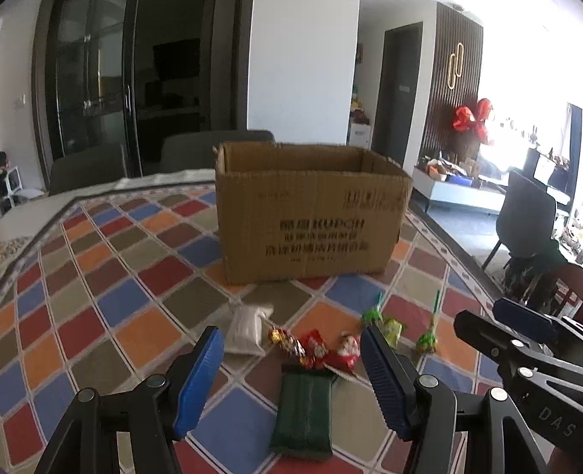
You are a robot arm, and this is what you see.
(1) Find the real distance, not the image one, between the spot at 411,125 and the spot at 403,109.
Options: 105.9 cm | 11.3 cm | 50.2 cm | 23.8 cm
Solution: 50.2 cm
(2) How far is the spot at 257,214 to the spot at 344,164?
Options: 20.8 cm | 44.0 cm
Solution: 20.8 cm
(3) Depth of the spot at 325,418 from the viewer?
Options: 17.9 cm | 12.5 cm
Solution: 17.9 cm
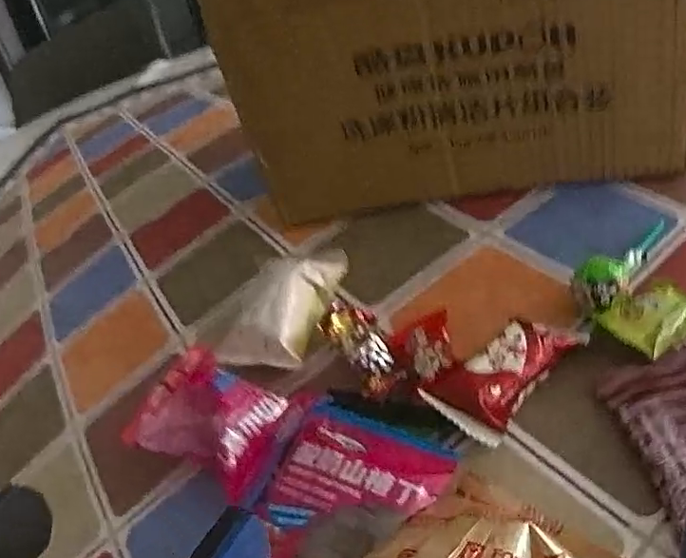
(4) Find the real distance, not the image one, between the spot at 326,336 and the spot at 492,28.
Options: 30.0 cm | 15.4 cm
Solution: 15.4 cm
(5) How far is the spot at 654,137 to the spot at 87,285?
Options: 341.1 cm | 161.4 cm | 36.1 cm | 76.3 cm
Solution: 36.1 cm
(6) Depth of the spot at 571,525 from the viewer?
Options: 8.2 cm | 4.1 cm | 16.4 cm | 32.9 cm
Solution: 16.4 cm
